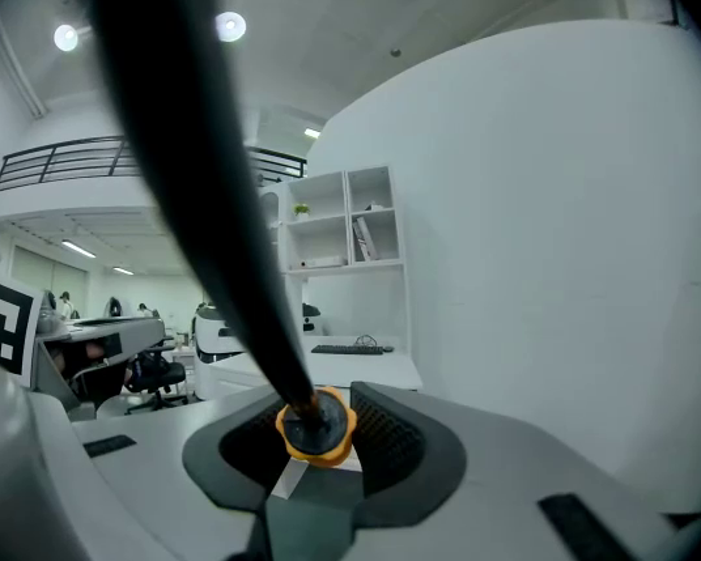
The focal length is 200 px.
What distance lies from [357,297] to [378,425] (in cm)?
159.7

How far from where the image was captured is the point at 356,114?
5.630 ft

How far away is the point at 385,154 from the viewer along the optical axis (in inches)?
55.65

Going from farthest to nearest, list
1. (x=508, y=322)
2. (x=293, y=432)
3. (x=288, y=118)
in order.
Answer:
(x=288, y=118), (x=508, y=322), (x=293, y=432)

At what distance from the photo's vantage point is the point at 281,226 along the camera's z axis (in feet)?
3.746

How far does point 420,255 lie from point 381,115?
129.8 cm

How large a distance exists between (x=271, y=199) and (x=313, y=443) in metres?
1.363

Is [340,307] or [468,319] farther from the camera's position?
[340,307]

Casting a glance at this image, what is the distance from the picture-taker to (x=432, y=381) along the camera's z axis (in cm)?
103.5

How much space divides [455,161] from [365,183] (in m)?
0.561

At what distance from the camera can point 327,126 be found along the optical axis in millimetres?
2242

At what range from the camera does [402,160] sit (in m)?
1.280

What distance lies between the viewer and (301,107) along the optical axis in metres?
2.901

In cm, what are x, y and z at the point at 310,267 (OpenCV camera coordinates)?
(-22.5, -7.4, 109.2)

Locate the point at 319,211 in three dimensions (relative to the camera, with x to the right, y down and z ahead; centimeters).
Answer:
(-21.5, -49.9, 135.8)

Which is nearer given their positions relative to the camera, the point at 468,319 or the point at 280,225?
the point at 468,319

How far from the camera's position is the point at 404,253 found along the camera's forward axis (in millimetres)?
1009

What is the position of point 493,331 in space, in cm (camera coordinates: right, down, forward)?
(67.0, 23.0, 80.6)

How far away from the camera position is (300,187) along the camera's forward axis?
1226 mm

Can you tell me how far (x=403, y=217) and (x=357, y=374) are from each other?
102.1 cm

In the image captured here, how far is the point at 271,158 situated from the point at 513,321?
3.659 m

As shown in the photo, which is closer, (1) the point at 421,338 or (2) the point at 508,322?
(2) the point at 508,322

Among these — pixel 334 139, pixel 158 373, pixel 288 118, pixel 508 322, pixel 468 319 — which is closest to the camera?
pixel 508 322
